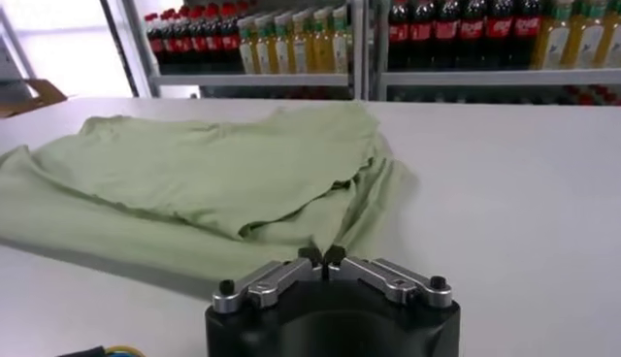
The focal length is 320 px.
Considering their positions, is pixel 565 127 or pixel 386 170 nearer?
pixel 386 170

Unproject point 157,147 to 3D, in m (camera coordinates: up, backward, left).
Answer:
(0.053, -0.495, 0.241)

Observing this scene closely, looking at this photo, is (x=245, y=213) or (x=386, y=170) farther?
(x=386, y=170)

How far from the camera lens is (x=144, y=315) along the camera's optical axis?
0.238 m

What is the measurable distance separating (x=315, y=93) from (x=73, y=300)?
1172 millimetres

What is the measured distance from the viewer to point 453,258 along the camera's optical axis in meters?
0.260

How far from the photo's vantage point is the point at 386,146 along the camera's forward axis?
0.442 m

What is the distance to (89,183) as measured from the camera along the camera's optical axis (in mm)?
408

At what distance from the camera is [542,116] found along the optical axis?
0.476m

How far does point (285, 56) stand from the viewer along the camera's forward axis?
115.6 cm

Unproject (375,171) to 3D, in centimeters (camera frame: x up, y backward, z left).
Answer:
(1.3, -37.3, -7.2)

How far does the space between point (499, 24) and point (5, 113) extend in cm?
301.1

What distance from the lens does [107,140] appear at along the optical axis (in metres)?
0.535

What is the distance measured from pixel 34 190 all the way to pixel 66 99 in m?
2.719

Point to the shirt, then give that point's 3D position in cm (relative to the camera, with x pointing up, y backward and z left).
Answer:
(213,165), at (2.3, -43.2, 13.5)

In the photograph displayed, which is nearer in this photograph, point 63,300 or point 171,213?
point 63,300

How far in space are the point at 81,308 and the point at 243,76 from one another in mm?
1103

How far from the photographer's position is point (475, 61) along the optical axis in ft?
3.216
